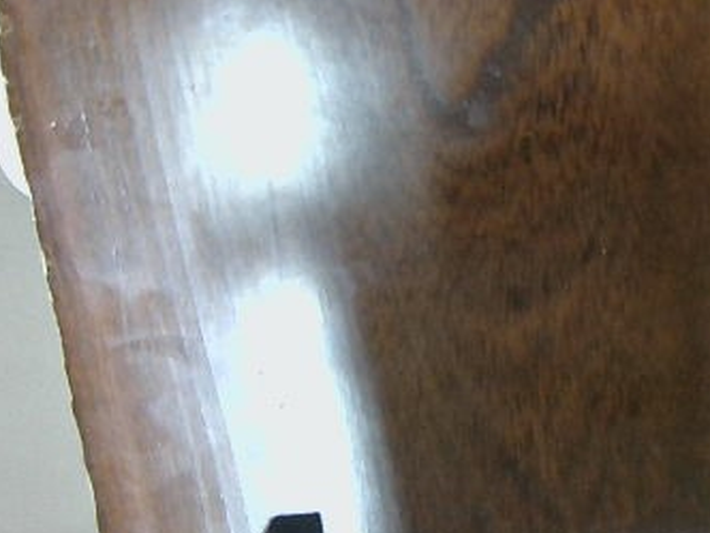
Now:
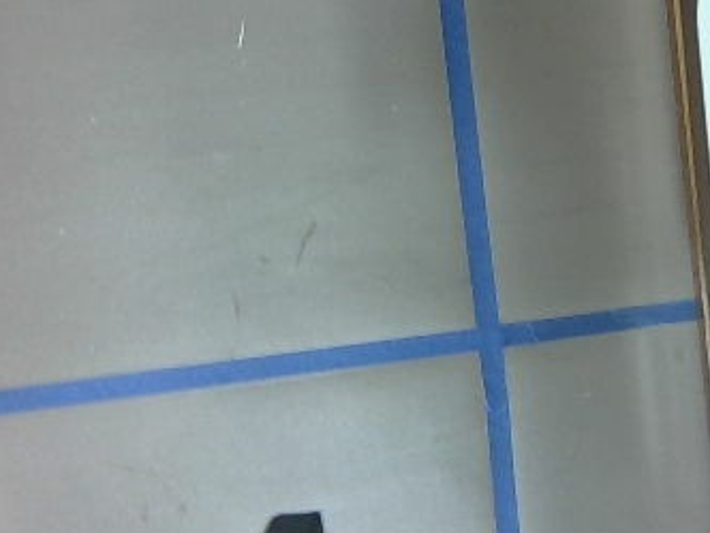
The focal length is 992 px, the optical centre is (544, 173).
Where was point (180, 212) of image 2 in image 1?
out of view
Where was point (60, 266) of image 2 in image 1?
out of view
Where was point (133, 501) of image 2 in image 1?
out of view
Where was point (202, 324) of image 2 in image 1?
out of view
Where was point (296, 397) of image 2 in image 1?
out of view
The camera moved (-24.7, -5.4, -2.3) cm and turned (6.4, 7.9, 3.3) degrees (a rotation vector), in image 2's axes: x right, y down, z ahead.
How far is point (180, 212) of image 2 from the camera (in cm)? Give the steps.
In image 1: out of view, so can't triangulate
Estimated depth ~ 39.7 cm
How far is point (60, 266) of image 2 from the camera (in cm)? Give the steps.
In image 1: out of view, so can't triangulate
Estimated depth ~ 39.2 cm
